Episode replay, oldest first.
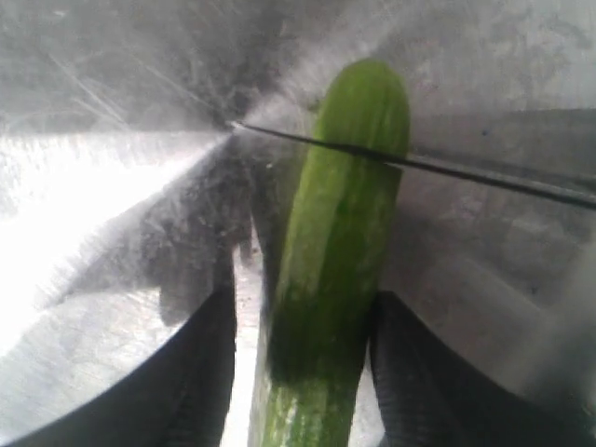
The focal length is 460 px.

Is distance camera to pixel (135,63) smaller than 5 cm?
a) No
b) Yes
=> a
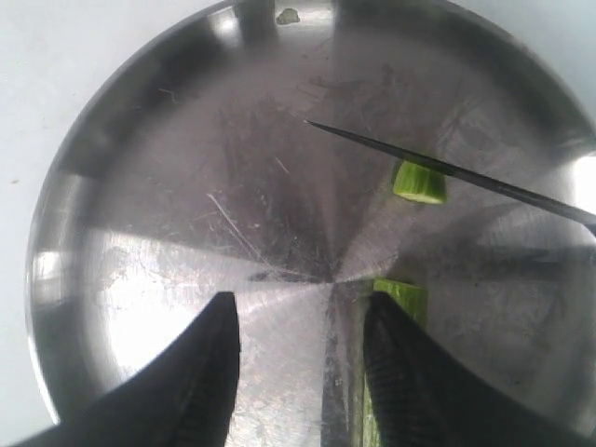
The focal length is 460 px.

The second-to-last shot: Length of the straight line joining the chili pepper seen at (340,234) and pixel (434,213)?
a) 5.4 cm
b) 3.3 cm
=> b
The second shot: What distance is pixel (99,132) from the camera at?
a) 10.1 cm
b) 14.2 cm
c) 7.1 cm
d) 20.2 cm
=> d
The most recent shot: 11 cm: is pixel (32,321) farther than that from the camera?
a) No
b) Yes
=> b
